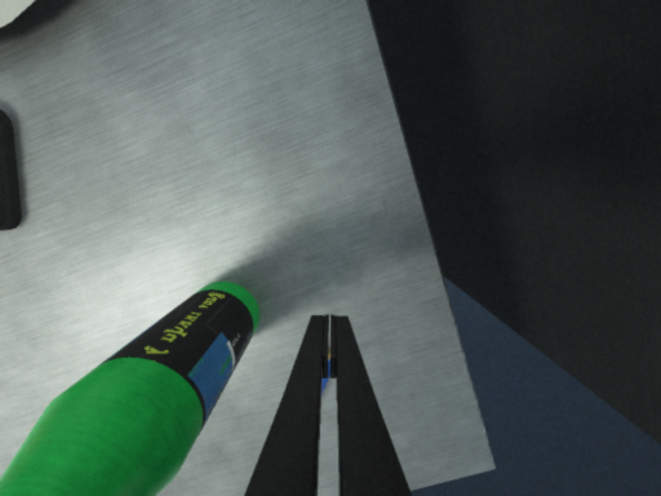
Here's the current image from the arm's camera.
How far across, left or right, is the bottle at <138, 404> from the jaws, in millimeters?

It comes to 63mm to the left.

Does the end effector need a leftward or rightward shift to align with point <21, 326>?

Left.

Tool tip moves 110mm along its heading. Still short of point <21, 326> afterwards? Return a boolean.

False

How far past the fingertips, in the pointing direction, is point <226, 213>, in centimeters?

About 5.3cm.

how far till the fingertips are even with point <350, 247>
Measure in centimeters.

5.2cm.

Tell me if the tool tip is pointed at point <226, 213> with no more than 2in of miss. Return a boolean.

False

